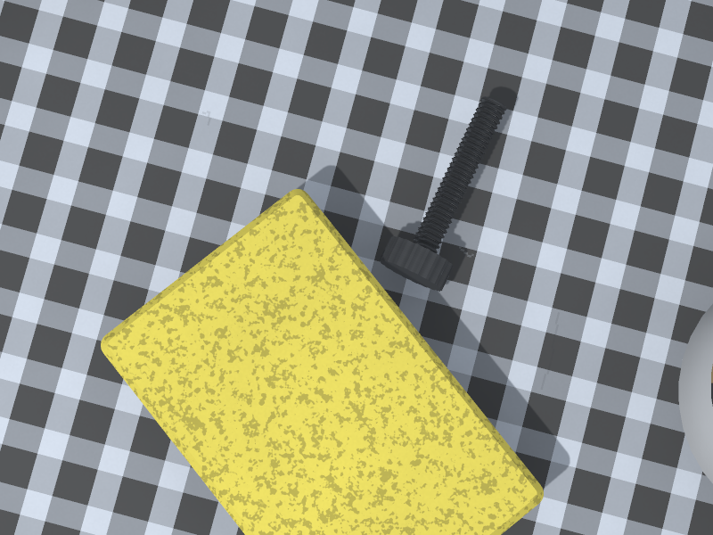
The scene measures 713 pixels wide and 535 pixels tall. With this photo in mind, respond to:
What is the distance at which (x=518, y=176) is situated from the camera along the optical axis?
488 mm

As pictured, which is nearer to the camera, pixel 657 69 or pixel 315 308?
pixel 315 308

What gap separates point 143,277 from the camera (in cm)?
48.2

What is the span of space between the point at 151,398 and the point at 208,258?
4.0 cm

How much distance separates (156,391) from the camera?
0.452 meters

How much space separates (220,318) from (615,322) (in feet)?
0.369

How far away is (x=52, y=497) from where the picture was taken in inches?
18.68

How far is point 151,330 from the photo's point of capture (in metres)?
0.454

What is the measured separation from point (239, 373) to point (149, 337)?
2.6cm

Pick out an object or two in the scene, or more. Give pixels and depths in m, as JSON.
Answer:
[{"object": "sponge", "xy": [315, 393], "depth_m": 0.453}]

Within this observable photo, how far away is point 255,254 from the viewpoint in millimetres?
457

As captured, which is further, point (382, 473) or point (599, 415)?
point (599, 415)

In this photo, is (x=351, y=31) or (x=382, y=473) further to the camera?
(x=351, y=31)

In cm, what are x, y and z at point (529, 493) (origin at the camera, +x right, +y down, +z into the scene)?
(4.5, 5.9, 45.1)

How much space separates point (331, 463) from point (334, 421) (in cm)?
1.1

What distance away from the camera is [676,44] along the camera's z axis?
0.494 meters

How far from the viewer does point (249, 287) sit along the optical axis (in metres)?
0.456

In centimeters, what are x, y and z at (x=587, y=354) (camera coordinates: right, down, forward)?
(6.5, 2.4, 48.3)
